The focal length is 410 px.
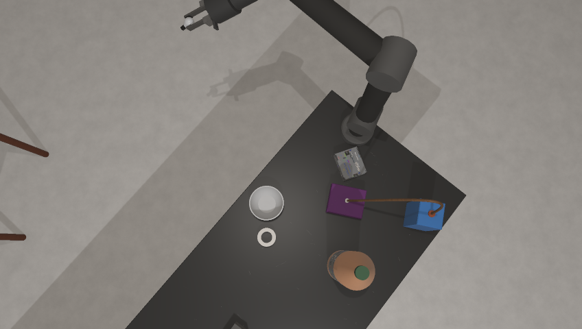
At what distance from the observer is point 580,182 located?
75.15 inches

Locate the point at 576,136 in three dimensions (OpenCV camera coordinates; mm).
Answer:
(1346, -131, 1951)

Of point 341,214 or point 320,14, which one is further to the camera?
point 341,214

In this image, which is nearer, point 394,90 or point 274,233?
point 394,90

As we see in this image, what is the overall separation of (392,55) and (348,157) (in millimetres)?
478

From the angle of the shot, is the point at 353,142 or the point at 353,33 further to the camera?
the point at 353,142

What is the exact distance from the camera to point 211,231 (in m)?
1.196

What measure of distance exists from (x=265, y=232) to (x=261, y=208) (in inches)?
2.68

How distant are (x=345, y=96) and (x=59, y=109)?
53.11 inches

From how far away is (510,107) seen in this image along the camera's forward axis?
197.4 centimetres

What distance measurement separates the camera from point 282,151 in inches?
49.01

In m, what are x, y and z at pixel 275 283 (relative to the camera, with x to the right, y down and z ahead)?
(-0.044, 0.337, 1.171)

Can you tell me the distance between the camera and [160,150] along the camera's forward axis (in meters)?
1.908

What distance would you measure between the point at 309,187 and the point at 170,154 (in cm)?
92.2

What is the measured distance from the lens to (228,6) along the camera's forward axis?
0.984m

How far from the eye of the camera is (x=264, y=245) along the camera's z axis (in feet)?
3.844

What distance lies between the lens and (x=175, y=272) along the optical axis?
117.2 centimetres
